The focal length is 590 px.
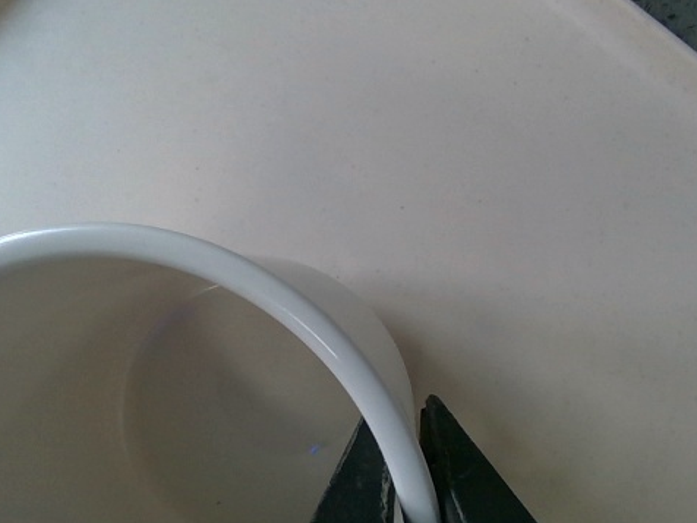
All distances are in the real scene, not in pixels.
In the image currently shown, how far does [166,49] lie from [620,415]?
0.18 meters

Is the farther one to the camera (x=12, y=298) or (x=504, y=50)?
(x=504, y=50)

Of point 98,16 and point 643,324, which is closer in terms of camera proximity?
point 643,324

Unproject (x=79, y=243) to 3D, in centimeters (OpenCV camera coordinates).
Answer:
(-3.5, -0.2, 7.6)

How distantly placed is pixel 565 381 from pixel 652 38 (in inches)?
4.05

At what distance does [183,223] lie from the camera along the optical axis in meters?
0.18

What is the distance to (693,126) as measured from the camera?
6.73 inches

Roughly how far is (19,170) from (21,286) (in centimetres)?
11.5

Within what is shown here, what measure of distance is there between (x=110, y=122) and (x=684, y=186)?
0.17m

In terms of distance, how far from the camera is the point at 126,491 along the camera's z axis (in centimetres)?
15.0

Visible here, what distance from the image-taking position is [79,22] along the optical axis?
0.628ft

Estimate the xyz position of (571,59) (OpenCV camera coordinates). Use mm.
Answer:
(67, -61, 177)

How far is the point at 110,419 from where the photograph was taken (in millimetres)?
156

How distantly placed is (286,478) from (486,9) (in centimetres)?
15.2

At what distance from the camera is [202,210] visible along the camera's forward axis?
18.0 cm

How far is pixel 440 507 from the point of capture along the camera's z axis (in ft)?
0.24

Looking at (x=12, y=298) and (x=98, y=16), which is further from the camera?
(x=98, y=16)

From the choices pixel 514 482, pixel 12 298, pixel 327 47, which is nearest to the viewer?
pixel 12 298

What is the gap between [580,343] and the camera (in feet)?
0.54

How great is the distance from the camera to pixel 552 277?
16.9 centimetres

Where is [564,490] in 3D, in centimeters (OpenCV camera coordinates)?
(6.1, 6.5, 16.1)

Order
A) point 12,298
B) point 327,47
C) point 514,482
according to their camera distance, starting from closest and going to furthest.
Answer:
point 12,298 → point 514,482 → point 327,47

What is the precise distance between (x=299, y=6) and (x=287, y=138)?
0.04 metres
